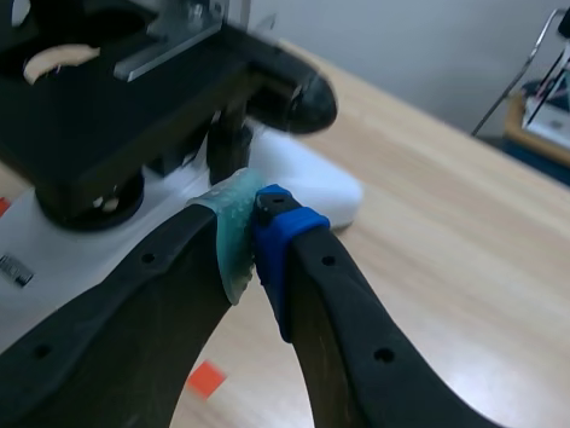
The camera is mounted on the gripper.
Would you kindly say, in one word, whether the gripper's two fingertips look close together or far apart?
Close

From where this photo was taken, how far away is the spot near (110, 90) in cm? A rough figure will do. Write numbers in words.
twenty-one centimetres

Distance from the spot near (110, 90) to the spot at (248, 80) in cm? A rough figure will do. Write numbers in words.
seven centimetres

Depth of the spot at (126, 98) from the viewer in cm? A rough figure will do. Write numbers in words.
twenty-one centimetres

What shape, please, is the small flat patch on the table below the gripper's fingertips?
Roughly square

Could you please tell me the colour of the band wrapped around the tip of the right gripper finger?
The band on the right finger is blue.

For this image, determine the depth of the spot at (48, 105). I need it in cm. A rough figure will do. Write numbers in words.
twenty centimetres

